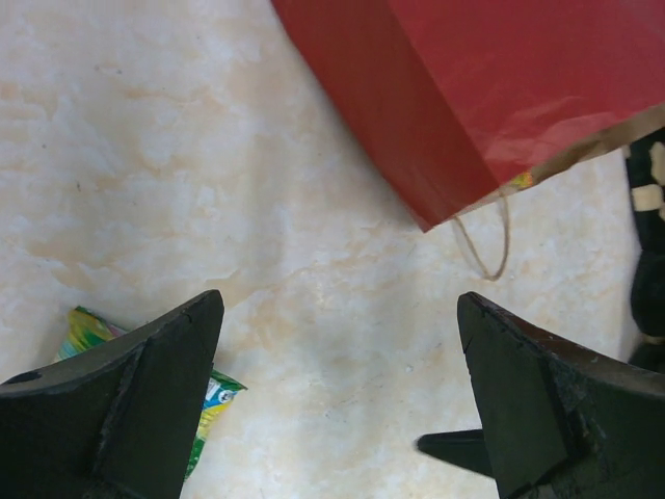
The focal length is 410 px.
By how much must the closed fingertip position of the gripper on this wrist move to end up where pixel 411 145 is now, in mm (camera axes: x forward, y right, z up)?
(129, 50, 91)

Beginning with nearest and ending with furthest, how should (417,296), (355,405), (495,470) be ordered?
(495,470)
(355,405)
(417,296)

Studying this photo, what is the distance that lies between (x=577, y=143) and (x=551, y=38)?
2.54 inches

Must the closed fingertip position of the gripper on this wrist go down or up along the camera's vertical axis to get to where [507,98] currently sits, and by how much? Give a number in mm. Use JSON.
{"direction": "up", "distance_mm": 104}

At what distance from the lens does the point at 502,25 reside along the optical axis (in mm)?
237

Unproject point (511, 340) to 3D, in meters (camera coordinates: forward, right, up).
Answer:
(0.102, 0.044, -0.023)

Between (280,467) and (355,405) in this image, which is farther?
(355,405)

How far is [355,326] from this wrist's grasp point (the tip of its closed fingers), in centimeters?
24.6

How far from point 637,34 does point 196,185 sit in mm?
314

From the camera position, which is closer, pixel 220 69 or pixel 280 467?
pixel 220 69

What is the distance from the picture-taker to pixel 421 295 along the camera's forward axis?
0.421m

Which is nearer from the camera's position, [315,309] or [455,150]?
[455,150]

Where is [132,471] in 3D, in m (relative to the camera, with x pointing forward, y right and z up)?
(0.087, -0.044, -0.048)

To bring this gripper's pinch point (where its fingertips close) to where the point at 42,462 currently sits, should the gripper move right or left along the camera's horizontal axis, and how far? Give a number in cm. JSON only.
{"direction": "left", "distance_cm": 4.7}

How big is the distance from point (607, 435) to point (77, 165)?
0.336 meters

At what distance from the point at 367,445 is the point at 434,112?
31.6cm

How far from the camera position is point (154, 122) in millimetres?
312

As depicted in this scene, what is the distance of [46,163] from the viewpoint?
283mm

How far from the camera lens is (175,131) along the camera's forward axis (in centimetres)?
31.8

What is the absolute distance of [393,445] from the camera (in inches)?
16.11

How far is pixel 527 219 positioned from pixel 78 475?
1.648 feet

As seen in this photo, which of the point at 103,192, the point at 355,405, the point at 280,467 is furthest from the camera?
the point at 355,405

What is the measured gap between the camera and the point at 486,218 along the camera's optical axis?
458 millimetres

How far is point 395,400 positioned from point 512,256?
0.714ft

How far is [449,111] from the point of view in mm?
232

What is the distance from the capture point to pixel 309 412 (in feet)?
1.214

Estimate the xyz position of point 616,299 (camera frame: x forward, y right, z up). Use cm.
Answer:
(56.3, 39.1, -7.0)
